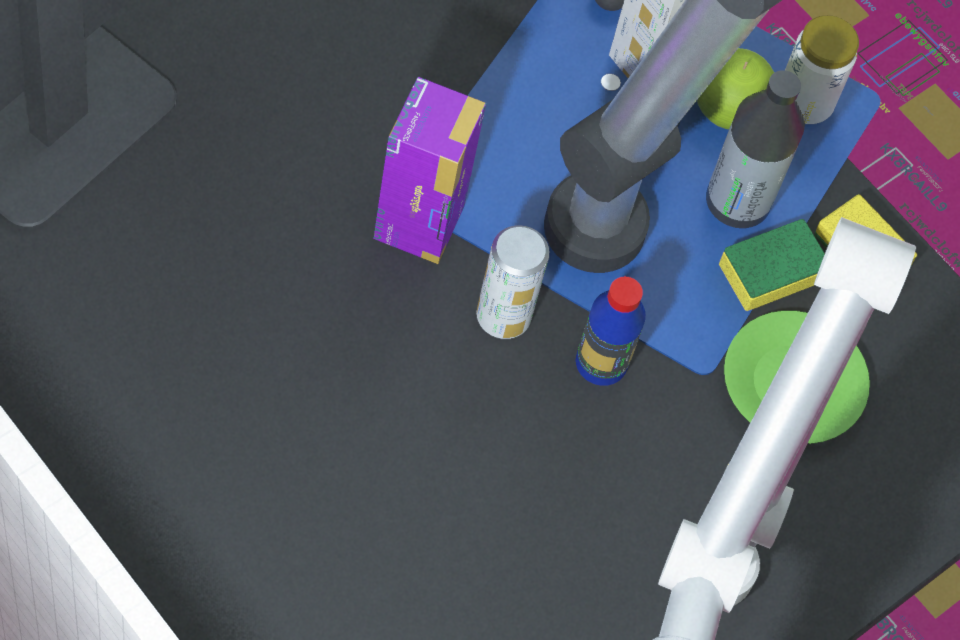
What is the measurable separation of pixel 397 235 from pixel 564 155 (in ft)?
0.623

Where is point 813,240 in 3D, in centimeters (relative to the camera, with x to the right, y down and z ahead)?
(32.5, -7.7, 241.3)

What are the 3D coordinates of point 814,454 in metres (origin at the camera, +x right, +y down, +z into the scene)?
(0.317, 0.127, 2.345)

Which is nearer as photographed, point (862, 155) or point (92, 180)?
point (92, 180)

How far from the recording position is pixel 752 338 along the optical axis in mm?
2380

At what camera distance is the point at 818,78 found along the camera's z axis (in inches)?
95.85

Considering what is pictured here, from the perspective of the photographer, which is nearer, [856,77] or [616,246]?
[616,246]

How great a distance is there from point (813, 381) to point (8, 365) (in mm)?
805

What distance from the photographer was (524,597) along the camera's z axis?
2245 millimetres

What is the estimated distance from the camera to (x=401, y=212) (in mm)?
2334

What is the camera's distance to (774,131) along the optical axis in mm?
2306

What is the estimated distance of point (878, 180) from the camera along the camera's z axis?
3494 millimetres

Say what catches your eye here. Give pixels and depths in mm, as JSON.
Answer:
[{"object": "bottle", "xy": [757, 153], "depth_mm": 2327}, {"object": "sponge", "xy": [772, 264], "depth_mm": 2395}]

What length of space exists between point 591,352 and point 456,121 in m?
0.253

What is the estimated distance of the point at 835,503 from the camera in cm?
232.3

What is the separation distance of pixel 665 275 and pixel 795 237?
132 millimetres

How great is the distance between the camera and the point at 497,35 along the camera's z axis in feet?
8.285

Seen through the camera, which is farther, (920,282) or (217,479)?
(920,282)
